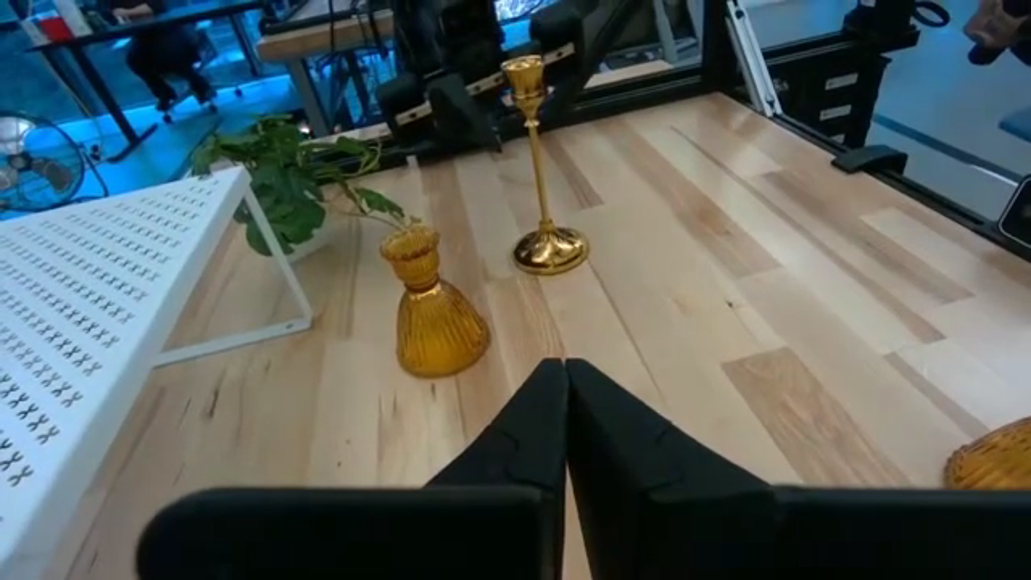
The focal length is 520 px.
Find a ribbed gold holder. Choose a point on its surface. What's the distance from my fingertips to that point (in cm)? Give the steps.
Where the fingertips would meet: pixel (567, 387), depth ≈ 11.0 cm
Ribbed gold holder: pixel (442, 327), depth ≈ 36.6 cm
Ahead = object depth − fingertip depth = 36.6 − 11.0 = 25.6 cm
Right of the fingertips ≈ -6.4 cm
Down from the fingertips ≈ 0.3 cm
Straight-line distance = √(ahead² + right² + down²) = √(25.6² + (-6.4)² + 0.3²) = 26.4 cm
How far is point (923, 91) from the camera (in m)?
2.471
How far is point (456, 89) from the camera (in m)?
0.457
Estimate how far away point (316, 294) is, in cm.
48.3
